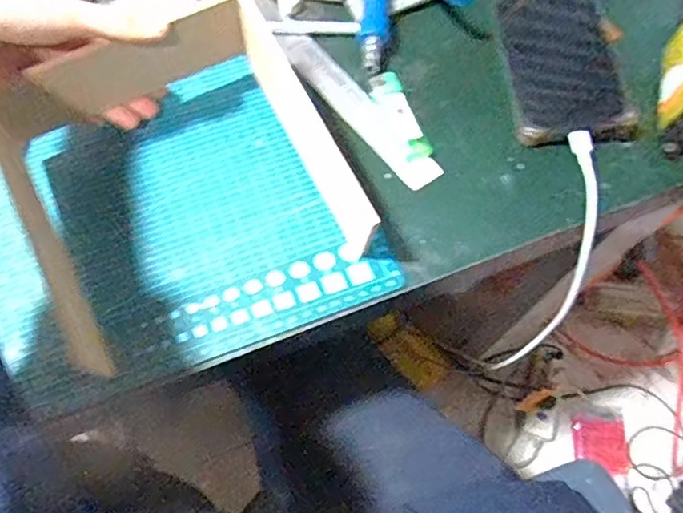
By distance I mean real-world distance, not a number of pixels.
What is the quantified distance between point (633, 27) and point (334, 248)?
310 millimetres

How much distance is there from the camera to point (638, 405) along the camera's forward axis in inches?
43.74

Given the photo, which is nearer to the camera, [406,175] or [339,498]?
[406,175]

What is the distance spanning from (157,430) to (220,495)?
0.08 meters

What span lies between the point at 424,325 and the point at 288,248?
28.10 inches

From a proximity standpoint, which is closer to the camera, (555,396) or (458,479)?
(458,479)

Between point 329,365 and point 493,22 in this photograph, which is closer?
point 493,22

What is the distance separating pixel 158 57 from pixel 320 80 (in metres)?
0.12

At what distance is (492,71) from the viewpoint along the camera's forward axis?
0.46 metres

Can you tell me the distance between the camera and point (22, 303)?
13.86 inches

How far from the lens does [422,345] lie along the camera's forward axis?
3.500ft

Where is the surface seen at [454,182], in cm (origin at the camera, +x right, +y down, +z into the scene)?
(8.1, -5.3, 41.4)

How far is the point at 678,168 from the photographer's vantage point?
429 mm

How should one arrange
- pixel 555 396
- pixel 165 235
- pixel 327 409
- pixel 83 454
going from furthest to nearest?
1. pixel 555 396
2. pixel 327 409
3. pixel 83 454
4. pixel 165 235

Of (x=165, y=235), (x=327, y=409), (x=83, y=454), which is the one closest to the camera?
(x=165, y=235)

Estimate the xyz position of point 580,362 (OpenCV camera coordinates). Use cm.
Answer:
(47.4, 21.3, 112.8)

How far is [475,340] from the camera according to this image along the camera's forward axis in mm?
1014

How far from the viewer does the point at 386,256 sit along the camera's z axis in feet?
1.24

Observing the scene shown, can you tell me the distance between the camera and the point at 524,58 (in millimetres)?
466

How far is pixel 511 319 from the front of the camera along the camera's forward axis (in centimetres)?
96.4

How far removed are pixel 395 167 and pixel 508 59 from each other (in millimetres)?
138

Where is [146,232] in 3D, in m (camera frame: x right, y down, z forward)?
(-0.136, -0.017, 0.379)

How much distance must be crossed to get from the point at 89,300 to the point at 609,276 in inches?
43.15
